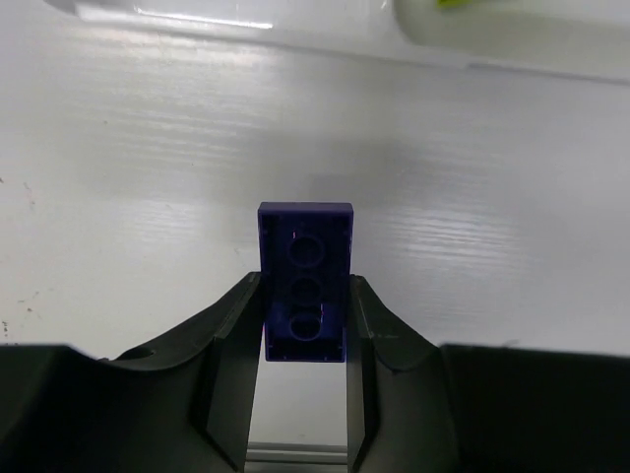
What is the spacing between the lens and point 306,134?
0.166 meters

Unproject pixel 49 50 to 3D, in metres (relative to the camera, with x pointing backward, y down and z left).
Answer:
(-0.150, -0.074, 0.104)

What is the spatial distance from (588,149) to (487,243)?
0.195 ft

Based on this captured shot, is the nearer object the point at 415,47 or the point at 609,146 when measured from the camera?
the point at 415,47

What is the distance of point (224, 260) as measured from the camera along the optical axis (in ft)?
0.634

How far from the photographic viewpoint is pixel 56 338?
214 mm

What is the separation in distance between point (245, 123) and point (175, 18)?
46mm

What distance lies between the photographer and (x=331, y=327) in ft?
0.475

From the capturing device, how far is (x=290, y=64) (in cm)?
15.4

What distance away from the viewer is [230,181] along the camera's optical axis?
17.5cm

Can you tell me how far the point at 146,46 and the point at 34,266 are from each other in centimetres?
12.4

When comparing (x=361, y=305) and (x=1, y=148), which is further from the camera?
(x=1, y=148)

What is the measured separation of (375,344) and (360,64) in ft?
0.385

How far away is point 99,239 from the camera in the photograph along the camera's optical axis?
0.614 feet

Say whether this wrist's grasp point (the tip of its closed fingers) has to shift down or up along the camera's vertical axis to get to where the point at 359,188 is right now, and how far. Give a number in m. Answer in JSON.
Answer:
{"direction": "up", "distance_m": 0.040}

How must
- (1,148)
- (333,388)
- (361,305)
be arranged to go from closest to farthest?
1. (361,305)
2. (1,148)
3. (333,388)

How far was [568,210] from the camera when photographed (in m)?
0.184

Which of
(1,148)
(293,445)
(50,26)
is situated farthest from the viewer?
(293,445)

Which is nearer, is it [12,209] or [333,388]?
[12,209]

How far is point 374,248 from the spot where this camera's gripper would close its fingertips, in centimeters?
5.6

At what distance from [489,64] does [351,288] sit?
0.350ft

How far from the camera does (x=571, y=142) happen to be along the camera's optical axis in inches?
6.66

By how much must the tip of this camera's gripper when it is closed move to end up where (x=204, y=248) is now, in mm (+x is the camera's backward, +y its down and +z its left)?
(-41, -12, 48)

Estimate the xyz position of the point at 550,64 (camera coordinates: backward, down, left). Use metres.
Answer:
(-0.153, -0.070, -0.094)

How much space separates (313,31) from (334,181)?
0.062 metres

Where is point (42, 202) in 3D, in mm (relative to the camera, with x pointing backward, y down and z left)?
(-178, -18, 127)

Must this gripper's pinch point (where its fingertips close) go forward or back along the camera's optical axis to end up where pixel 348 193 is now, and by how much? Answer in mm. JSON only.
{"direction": "forward", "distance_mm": 29}
